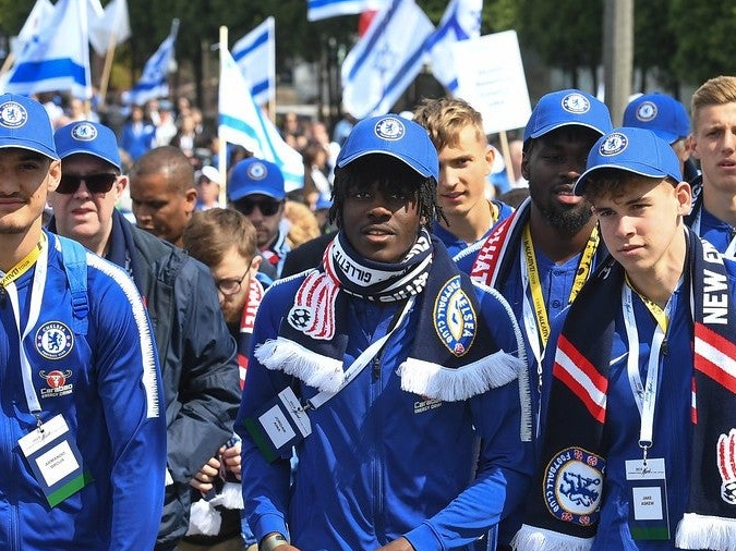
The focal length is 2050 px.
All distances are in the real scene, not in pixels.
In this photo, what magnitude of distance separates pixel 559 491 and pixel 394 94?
40.1 ft

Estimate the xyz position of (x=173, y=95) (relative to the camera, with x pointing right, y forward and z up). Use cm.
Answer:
(-470, 4963, 437)

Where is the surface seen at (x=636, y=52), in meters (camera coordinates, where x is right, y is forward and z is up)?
(4.09, 31.47, 3.40)

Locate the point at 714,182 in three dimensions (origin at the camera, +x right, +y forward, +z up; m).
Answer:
(1.05, 6.22, 0.28)

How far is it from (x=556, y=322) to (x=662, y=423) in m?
1.07

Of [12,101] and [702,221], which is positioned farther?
[702,221]

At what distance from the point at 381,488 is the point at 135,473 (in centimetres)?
60

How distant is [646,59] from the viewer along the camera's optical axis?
103 ft

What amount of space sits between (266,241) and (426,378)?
432 centimetres

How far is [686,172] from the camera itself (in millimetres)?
6921

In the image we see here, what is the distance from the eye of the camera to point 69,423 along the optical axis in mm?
4913

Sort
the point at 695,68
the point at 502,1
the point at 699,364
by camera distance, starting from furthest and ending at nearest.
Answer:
the point at 502,1 > the point at 695,68 > the point at 699,364

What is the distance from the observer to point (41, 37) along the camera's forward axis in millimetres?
17967

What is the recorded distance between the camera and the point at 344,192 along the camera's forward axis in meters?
5.16

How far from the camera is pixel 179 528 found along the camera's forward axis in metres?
6.25

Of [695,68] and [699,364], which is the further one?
[695,68]

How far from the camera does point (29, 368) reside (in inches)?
192

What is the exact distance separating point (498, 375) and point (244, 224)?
8.34 feet

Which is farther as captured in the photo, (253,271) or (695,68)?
(695,68)

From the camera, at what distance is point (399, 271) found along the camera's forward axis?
507 centimetres

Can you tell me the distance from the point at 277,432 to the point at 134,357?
420mm

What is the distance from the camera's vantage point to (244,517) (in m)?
5.18

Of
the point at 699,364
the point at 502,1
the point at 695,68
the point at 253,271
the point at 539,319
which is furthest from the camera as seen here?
the point at 502,1
